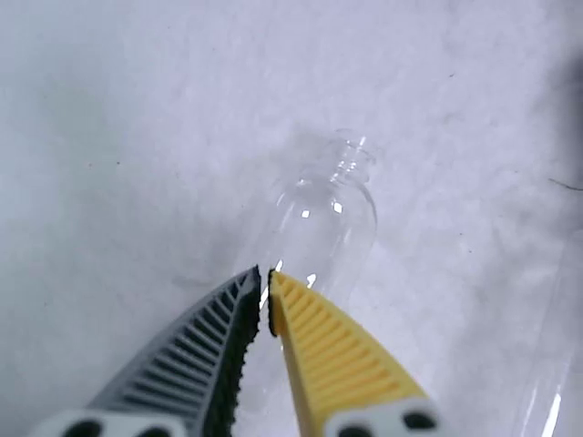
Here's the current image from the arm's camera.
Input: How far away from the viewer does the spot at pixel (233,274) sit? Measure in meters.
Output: 0.170 m
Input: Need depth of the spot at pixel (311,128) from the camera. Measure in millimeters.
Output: 181 mm
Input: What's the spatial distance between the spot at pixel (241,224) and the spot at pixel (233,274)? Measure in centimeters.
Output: 2.1 cm
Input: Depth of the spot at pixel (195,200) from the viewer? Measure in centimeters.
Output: 17.9 cm
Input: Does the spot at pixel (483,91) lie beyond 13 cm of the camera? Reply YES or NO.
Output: YES
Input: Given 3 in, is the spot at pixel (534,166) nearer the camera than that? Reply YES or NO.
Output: NO
